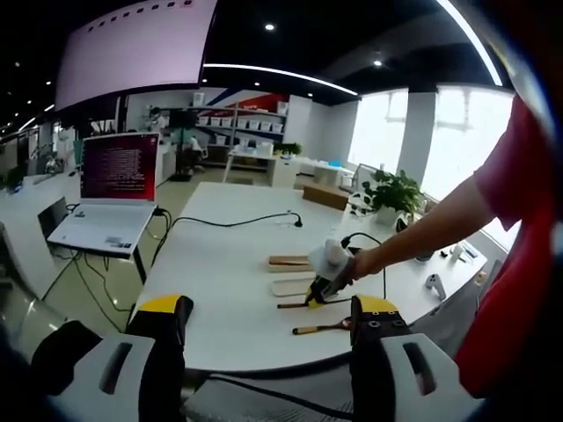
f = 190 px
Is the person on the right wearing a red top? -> Yes, it's red.
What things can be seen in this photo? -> A white table with wooden utensils and a black cable, an open laptop, leafy plants, a brown box, shelves, windows and a person's arm holding a device.
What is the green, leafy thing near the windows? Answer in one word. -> Plant
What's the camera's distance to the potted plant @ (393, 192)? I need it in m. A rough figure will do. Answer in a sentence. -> From the viewpoint of this photo, the potted plant @ (393, 192) is 1.0 metres away.
